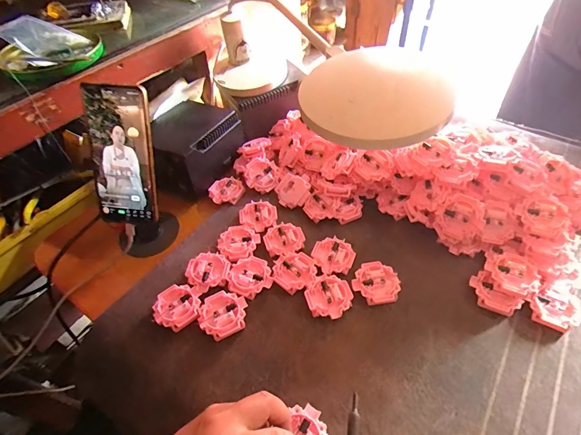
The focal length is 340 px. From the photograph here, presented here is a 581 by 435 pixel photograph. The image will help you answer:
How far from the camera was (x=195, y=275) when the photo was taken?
1.377 feet

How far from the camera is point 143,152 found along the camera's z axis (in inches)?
15.52

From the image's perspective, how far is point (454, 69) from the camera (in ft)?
4.304

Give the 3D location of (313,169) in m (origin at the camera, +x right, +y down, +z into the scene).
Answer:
(0.035, -0.075, 0.532)

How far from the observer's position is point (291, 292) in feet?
1.334

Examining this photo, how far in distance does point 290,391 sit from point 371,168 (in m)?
0.295

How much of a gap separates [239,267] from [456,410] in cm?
27.5

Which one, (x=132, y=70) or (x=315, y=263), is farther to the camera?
(x=132, y=70)

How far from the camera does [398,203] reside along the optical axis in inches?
19.11

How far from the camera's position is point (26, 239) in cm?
49.4

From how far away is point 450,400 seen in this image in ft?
1.093

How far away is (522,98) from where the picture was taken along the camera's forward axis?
813mm

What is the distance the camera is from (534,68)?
0.743 m

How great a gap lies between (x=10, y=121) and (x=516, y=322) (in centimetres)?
62.5

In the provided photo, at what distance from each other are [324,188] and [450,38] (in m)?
1.105

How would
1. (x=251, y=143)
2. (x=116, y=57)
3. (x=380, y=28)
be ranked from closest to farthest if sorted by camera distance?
1. (x=116, y=57)
2. (x=251, y=143)
3. (x=380, y=28)

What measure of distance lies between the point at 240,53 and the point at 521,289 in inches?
21.37

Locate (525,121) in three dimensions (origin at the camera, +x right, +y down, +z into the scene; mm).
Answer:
(571, -233, 828)

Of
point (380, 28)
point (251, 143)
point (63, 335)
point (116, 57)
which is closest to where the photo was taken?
point (116, 57)

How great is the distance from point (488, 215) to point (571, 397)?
20.4cm

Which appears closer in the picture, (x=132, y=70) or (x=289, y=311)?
(x=289, y=311)

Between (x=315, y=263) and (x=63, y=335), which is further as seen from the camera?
(x=63, y=335)

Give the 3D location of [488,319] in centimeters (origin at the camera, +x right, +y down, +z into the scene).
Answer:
(22.3, 11.5, 38.5)
